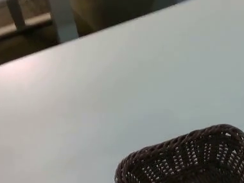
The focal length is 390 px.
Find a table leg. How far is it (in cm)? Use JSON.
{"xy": [64, 7], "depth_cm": 119.8}
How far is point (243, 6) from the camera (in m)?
0.92
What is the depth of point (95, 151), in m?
0.62
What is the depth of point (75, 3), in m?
2.14
